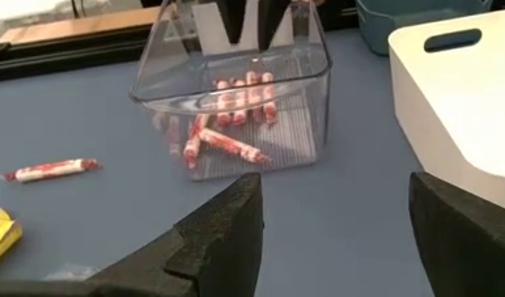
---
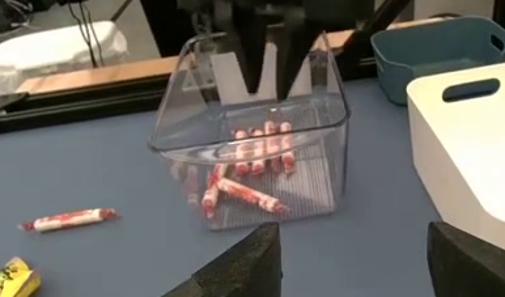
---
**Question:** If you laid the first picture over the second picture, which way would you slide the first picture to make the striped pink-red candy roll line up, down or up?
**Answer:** down

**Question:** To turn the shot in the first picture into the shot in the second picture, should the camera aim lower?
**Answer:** no

